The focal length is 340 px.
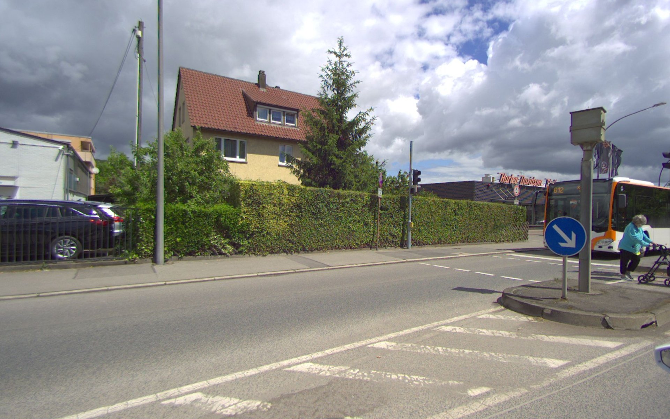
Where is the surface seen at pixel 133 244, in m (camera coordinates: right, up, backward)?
(-5.43, -0.82, -9.13)

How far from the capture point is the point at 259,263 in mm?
9187

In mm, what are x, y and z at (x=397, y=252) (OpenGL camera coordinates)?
(2083, -1354, -11858)

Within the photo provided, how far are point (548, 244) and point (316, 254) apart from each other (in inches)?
270

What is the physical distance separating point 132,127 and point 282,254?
558 cm

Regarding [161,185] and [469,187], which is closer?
[161,185]

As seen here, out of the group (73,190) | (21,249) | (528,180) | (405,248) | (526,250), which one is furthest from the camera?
(528,180)

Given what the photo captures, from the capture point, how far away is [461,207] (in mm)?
16386

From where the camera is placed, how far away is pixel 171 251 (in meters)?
9.34

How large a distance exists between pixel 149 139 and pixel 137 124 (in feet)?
1.88

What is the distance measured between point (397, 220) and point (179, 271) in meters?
8.67

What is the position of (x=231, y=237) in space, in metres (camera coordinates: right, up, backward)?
(-3.16, -0.72, -10.18)

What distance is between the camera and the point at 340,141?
1663cm

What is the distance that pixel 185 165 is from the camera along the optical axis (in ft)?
30.0

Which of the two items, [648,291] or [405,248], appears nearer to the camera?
[648,291]

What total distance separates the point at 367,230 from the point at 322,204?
88.2 inches

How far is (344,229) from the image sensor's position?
12.4 m

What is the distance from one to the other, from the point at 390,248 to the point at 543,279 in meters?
6.32

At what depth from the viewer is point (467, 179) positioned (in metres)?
30.8

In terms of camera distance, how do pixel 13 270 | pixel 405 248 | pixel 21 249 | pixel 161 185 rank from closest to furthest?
pixel 13 270, pixel 21 249, pixel 161 185, pixel 405 248

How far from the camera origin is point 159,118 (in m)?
8.90

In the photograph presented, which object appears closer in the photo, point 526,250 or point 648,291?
point 648,291

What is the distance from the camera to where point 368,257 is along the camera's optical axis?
10.9m
